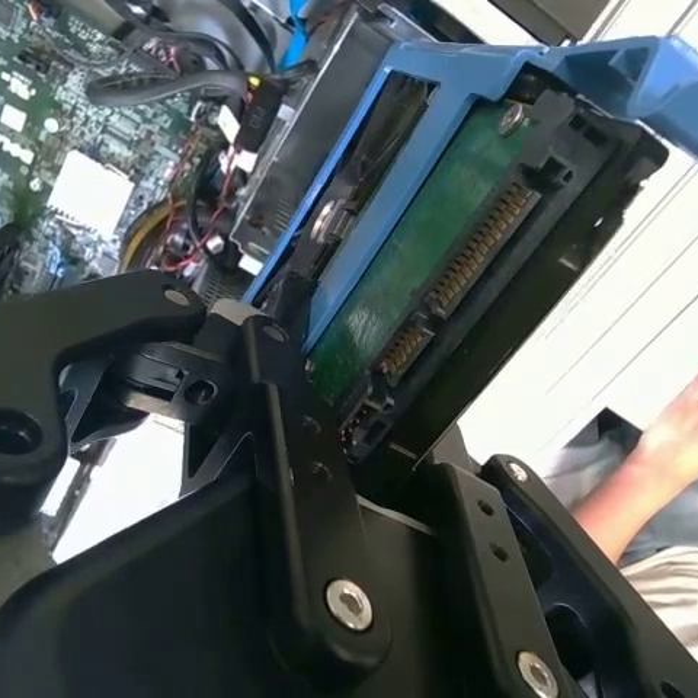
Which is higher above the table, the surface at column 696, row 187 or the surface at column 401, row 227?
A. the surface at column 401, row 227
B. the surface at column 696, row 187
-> A
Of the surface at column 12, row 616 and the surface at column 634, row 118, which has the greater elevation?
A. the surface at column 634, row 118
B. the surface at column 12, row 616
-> B
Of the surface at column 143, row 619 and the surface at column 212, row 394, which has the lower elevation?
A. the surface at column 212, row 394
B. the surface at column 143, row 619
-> A
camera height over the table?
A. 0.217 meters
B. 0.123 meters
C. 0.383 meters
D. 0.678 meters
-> C
